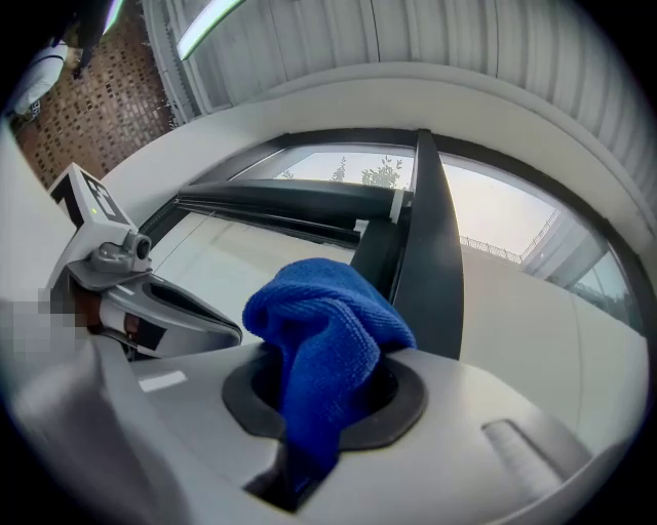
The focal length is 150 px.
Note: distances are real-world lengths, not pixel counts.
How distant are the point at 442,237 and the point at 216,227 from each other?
1.791ft

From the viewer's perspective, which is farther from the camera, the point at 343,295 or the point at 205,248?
the point at 205,248

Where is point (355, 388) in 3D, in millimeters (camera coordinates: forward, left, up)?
(61, -13, -62)

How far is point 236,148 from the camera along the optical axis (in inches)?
28.15

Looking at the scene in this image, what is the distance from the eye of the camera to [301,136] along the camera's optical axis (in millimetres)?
926

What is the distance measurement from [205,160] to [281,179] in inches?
29.14

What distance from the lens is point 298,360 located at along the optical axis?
0.227ft

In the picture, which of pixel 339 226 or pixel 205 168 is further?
pixel 205 168

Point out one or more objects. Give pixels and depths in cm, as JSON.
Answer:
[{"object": "bunched blue cloth", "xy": [331, 326], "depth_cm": 6.7}]

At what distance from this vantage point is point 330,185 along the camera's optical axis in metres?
0.216

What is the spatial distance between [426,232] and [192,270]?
475mm

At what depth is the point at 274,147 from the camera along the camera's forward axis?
0.913m

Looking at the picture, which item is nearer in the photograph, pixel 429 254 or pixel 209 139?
pixel 429 254

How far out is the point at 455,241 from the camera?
5.42 inches

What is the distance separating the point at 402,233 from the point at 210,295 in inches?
13.55

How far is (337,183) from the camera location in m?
0.216

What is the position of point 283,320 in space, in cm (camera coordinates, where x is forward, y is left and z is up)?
(7.3, 2.3, -3.1)

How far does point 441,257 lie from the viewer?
12.8 centimetres
